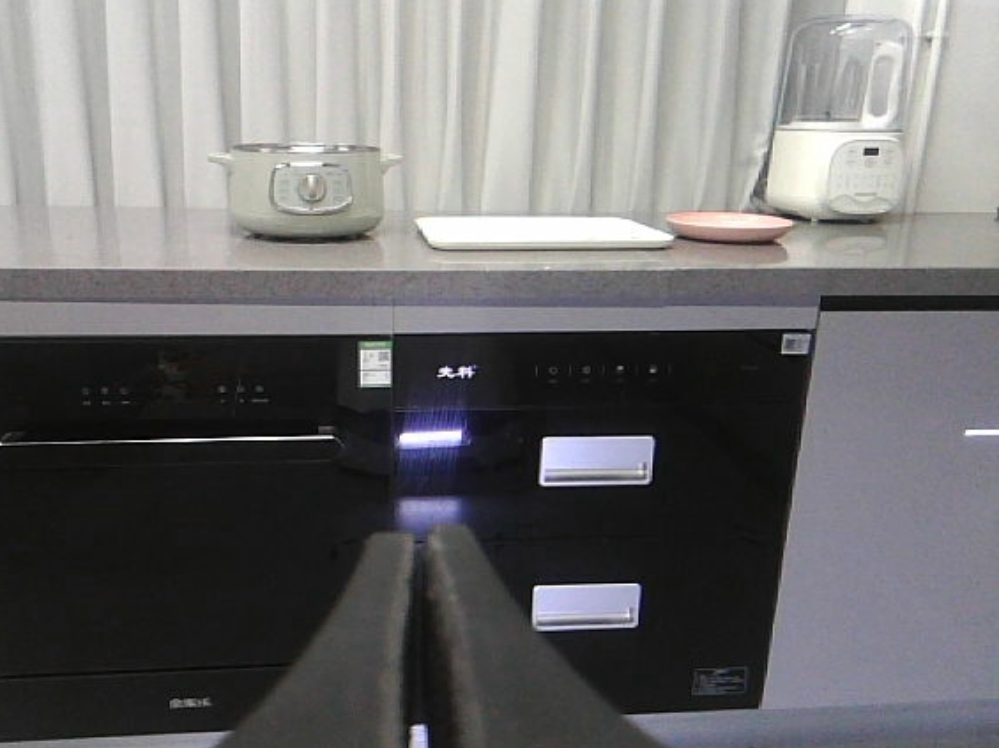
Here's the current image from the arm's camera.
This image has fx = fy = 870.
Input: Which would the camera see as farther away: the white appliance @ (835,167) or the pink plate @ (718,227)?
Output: the white appliance
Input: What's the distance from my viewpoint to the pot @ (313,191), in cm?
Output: 127.5 centimeters
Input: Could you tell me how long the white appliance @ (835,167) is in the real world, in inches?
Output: 14.7 inches
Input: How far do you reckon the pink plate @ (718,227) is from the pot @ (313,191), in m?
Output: 0.621 meters
